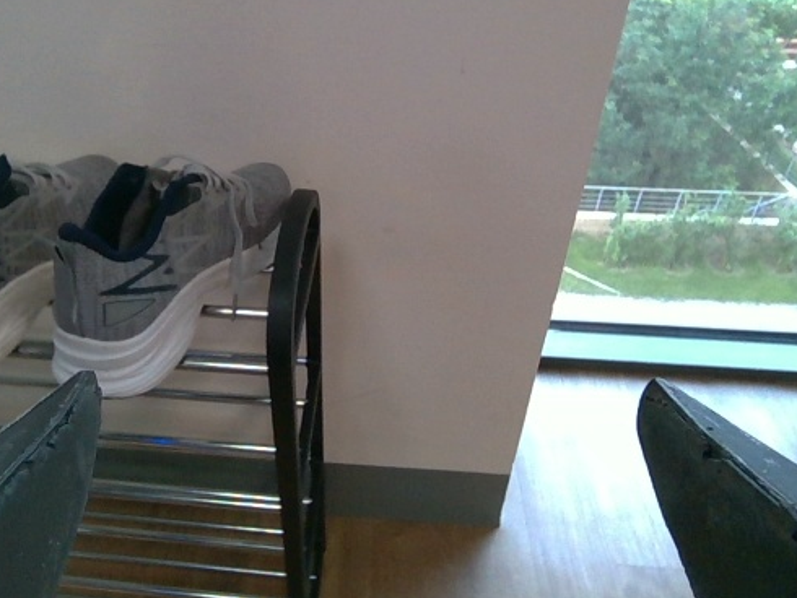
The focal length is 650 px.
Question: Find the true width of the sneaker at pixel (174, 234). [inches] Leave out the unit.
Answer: 3.9

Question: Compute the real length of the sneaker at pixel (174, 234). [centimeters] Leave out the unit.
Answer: 18.1

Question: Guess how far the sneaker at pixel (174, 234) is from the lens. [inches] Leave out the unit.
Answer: 16.5

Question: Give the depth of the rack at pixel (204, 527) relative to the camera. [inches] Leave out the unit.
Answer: 33.7

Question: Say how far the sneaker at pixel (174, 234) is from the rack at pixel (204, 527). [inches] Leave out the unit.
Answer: 22.9

